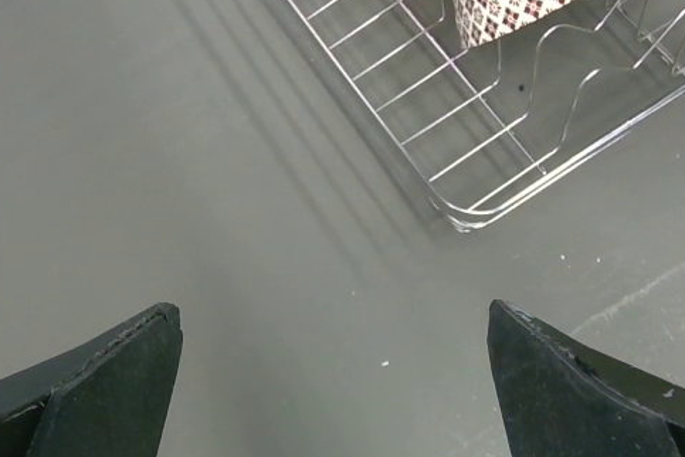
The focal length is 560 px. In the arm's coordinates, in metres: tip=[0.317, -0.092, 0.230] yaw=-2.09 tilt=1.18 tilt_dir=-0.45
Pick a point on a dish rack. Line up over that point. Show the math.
Dish rack: at (495, 121)
Going straight down, the gripper lands at: (389, 374)
Offset right in the image ≈ 0.077 m
Offset up in the image ≈ 0.166 m
Image right, in the arm's axes = (cos(yaw), sin(yaw)) = (cos(-2.09), sin(-2.09)) = (-0.496, -0.868)
Image up, in the arm's axes = (-sin(yaw), cos(yaw)) = (0.868, -0.496)
Move = offset right × image right + offset up × image up = 0.077 × (-0.496, -0.868) + 0.166 × (0.868, -0.496) = (0.106, -0.149) m
Goal = tip + move = (0.317, -0.092) + (0.106, -0.149) = (0.423, -0.241) m
Length of the move = √(0.106² + (-0.149)²) = 0.183 m
Already lined up (within 0.02 m)? 0.183 ≥ 0.02, so no
